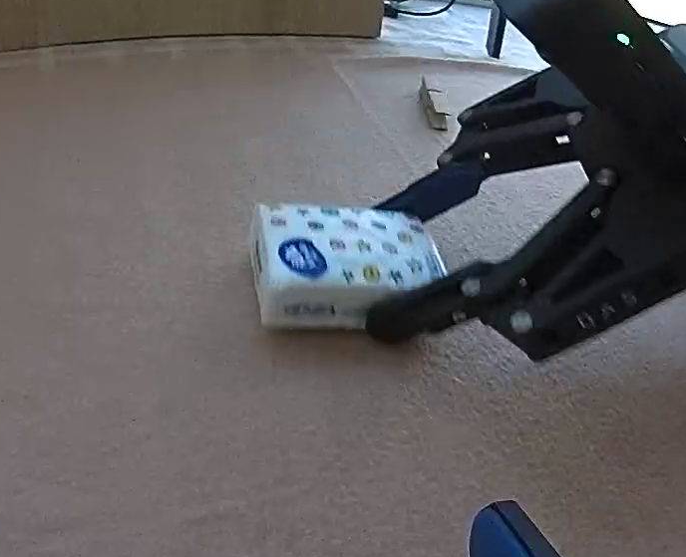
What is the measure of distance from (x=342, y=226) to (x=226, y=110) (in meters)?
0.148

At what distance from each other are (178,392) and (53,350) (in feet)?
0.168

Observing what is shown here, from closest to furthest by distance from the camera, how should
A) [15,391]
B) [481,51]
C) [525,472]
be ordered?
1. [15,391]
2. [525,472]
3. [481,51]

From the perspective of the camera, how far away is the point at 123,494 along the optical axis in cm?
17.4

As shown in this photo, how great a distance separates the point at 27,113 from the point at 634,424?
36.4 centimetres

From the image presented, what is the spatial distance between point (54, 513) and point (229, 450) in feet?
0.201

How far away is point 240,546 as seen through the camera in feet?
0.562

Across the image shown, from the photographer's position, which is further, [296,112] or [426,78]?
[426,78]

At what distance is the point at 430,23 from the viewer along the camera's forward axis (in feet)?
1.891

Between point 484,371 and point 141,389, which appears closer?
point 141,389

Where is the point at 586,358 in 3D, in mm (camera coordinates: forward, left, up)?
(264, -112, -34)

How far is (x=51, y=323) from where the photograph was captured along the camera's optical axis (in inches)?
8.52

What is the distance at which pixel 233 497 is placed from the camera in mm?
183

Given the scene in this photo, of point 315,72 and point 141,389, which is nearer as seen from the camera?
point 141,389

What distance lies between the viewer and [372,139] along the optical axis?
364mm

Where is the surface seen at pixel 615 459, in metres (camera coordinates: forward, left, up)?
(0.225, -0.113, -0.070)

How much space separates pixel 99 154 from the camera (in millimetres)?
303

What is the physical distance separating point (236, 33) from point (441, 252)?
0.279m

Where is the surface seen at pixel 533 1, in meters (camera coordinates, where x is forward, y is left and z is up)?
(0.149, -0.054, 0.074)

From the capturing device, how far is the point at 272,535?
0.176m

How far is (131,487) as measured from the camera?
0.177 m

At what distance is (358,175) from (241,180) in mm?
65

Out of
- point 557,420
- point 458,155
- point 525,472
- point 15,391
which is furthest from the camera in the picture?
point 458,155
